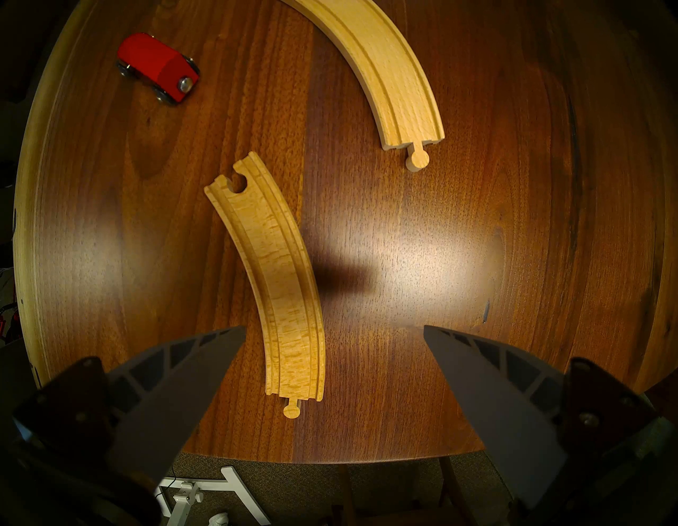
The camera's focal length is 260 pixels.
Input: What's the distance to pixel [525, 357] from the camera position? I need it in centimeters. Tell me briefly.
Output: The image puts pixel [525, 357] at a depth of 6.9 centimeters.
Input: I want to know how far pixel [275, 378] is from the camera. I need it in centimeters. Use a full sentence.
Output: From the viewpoint of this photo, pixel [275, 378] is 17.1 centimeters away.
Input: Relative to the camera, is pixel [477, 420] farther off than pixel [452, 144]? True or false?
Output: False.
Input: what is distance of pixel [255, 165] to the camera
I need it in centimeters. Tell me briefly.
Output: The camera depth at pixel [255, 165] is 15.2 centimeters.
